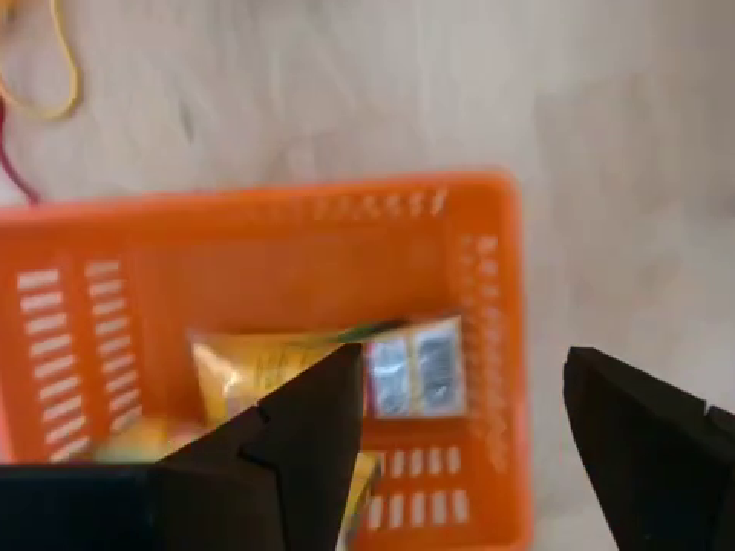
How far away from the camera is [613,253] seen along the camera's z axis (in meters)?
0.18

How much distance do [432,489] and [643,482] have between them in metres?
0.11

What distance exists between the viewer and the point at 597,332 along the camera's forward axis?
0.604 ft

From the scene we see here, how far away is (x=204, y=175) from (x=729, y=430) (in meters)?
0.18

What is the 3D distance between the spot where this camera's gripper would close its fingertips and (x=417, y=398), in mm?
67

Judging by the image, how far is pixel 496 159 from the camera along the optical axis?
182 millimetres

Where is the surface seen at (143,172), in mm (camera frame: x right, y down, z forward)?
(-84, -39, 196)

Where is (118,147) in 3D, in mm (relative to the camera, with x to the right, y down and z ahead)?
(-93, -48, 196)

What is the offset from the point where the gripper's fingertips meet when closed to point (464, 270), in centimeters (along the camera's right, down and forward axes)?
(1.4, -2.1, 6.6)

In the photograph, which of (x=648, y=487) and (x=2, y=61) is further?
(x=2, y=61)

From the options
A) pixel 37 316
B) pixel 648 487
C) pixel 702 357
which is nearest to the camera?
pixel 648 487

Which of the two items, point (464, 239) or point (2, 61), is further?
point (2, 61)

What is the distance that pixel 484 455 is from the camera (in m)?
0.17

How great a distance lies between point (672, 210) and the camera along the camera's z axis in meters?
0.18

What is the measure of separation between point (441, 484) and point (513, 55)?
0.16 metres

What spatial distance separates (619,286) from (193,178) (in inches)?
6.59

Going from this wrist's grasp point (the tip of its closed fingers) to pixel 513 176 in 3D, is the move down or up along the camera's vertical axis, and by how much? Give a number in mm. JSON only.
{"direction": "up", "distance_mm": 56}

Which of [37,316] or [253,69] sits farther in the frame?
[253,69]

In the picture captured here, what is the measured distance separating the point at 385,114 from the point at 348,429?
0.424 feet

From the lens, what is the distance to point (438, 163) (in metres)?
0.18

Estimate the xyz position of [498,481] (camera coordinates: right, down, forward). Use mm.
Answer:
(42, 66, 154)

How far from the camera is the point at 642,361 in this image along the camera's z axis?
183 millimetres

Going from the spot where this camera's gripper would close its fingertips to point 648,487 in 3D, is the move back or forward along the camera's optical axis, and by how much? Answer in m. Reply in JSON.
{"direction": "back", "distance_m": 0.038}

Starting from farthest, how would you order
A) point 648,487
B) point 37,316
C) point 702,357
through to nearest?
point 702,357, point 37,316, point 648,487

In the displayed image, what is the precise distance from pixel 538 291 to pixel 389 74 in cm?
9.9

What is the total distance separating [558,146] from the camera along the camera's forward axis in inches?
7.04

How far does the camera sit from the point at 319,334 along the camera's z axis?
180 mm
